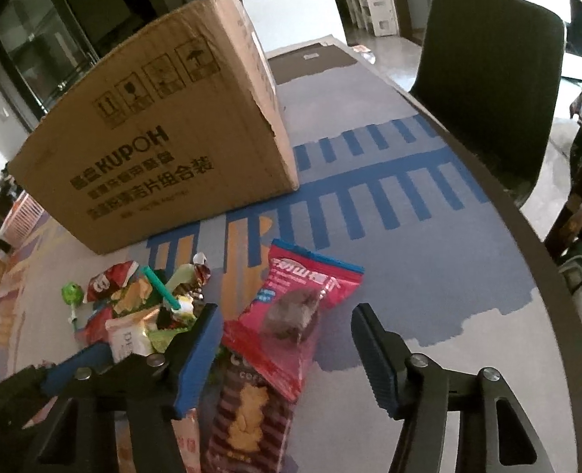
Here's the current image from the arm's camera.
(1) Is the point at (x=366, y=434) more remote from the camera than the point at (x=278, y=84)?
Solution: nope
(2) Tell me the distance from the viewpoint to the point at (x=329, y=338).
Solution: 13.3cm
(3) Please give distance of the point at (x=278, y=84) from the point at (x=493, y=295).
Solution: 37.2cm
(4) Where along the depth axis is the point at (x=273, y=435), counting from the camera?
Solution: 10.1cm
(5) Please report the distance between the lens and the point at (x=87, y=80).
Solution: 9.8cm
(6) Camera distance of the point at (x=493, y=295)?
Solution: 11.3cm
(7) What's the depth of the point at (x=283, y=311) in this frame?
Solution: 11.8cm
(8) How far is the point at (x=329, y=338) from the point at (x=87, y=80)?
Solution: 20.1cm
